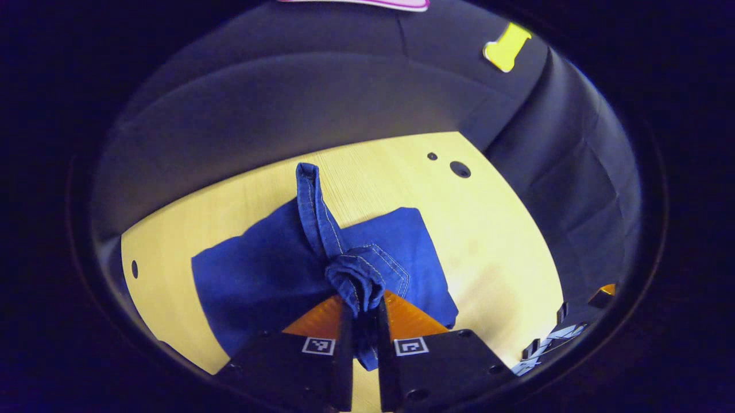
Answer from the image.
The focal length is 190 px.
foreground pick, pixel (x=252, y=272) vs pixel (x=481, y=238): Pixel (x=252, y=272).
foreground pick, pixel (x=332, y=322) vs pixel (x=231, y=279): Pixel (x=332, y=322).
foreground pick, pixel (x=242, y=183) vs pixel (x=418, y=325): Pixel (x=418, y=325).
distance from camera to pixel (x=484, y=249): 32.5 centimetres.
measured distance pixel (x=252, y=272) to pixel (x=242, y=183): 18.6 centimetres.
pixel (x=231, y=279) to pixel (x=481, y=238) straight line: 44.6 centimetres.
